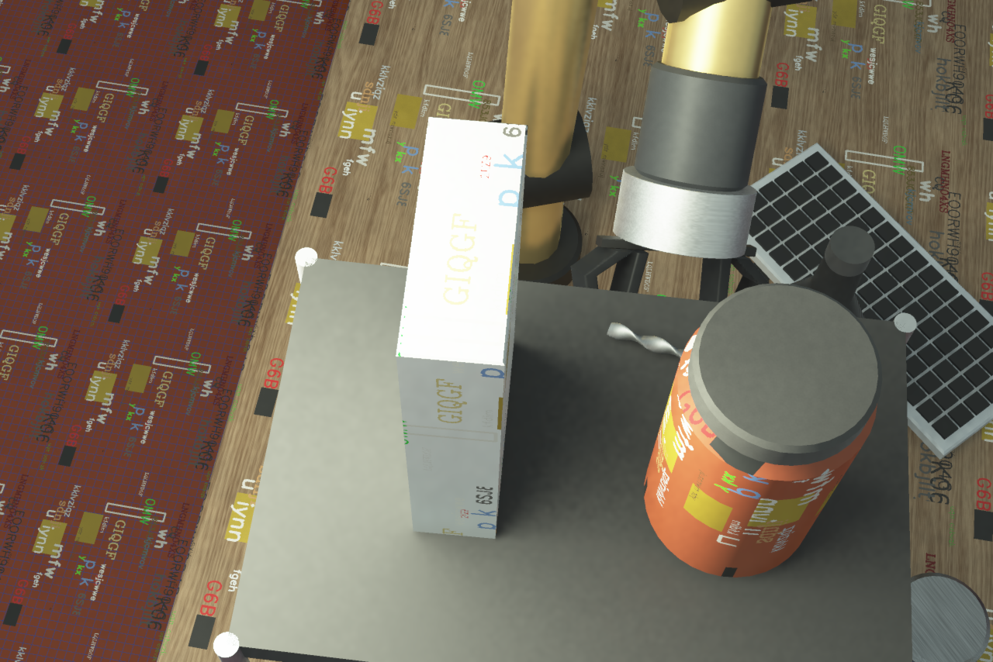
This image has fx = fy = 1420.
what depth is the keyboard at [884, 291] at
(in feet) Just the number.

4.2

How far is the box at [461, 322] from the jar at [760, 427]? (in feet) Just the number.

0.4

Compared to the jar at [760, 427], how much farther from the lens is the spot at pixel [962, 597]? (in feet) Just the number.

1.8

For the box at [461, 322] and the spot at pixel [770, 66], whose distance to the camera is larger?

spot at pixel [770, 66]

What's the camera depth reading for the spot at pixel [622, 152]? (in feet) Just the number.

4.4

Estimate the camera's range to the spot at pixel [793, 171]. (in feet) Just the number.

4.3

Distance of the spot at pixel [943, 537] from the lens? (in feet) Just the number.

3.9

